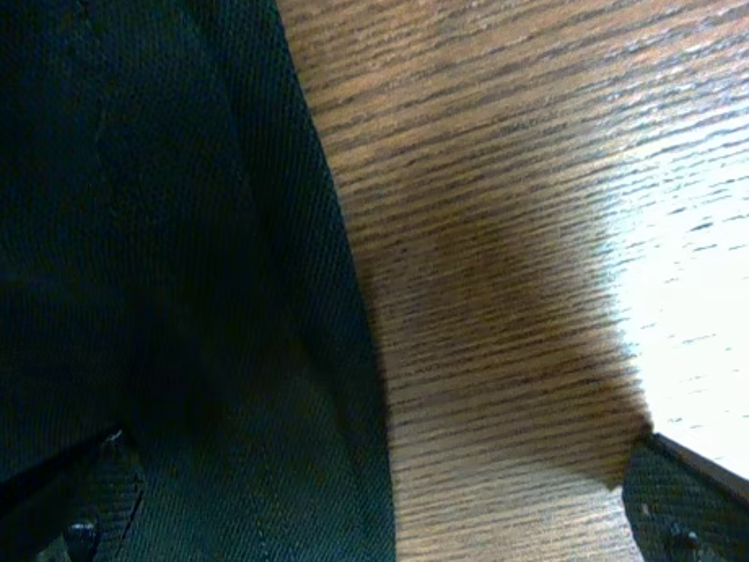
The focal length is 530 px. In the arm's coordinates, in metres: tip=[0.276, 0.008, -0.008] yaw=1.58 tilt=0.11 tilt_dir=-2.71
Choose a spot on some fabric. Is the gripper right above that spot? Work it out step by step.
Fabric: at (113, 284)
Going straight down, the gripper lands at: (381, 447)
Error right in the image: about -0.046 m
Error up in the image: about 0.031 m
Image right, in the arm's axes = (cos(yaw), sin(yaw)) = (cos(1.58), sin(1.58)) = (-0.009, 1.000)
Image up, in the arm's axes = (-sin(yaw), cos(yaw)) = (-1.000, -0.009)
Move = error right * image right + error up * image up = -0.046 * (-0.009, 1.000) + 0.031 * (-1.000, -0.009) = (-0.031, -0.046) m
Goal = tip + move = (0.276, 0.008) + (-0.031, -0.046) = (0.245, -0.038) m
Distance to move = sqrt((-0.031)^2 + (-0.046)^2) = 0.055 m
Lined up (within 0.02 m)? 0.055 >= 0.02, so no
